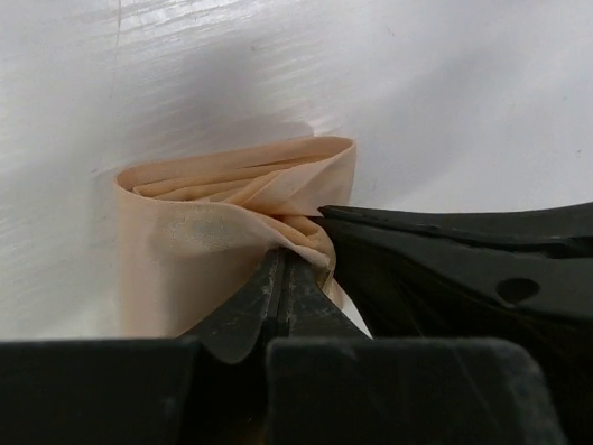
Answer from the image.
Operator: If I'm looking through this camera, how far away is the napkin at 188,237 (centimeters)? Tell me briefly.
Robot: That's 13.9 cm.
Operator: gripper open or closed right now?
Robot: Closed on some fabric
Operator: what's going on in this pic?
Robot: A black gripper is pinching the edge of a folded peach cloth on a glossy whitish surface.
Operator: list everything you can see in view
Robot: A folded peach-coloured cloth, black gripper parts and a whitish surface.
